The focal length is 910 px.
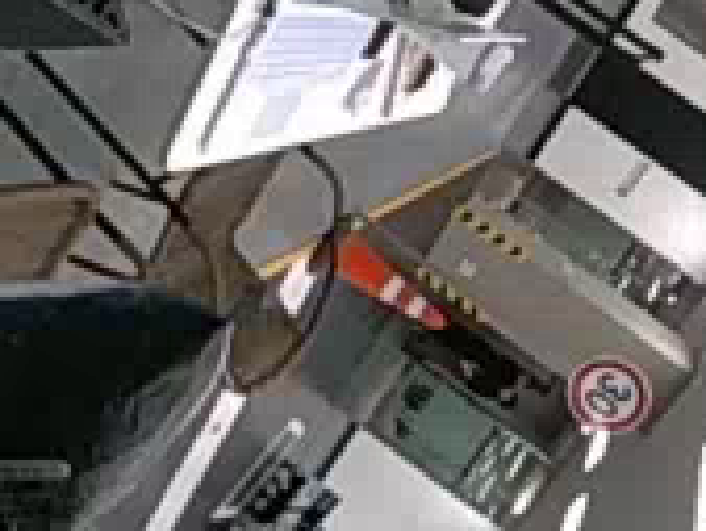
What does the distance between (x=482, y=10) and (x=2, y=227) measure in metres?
0.819

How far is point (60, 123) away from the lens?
2.292 m

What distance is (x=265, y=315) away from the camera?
238.8 centimetres

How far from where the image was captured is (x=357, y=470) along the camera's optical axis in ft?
35.286

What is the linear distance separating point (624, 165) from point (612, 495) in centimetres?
344.8

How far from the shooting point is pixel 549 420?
33.312 ft

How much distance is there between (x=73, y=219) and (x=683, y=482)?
507.3cm

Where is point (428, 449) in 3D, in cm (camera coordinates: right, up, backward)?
(90.9, -217.6, -1058.7)

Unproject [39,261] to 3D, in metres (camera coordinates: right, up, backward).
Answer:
(-0.546, 0.006, -1.666)

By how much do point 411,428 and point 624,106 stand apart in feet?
14.449

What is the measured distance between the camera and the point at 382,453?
1075.3 centimetres

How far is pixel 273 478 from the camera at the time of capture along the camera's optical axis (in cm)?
907.4

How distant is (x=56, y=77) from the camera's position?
6.652 feet

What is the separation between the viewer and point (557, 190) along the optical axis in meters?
9.254

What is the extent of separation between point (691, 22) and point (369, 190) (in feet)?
16.037

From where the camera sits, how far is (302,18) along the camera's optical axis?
1.191 meters

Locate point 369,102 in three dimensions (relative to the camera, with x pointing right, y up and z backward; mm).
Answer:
(36, 295, -1661)
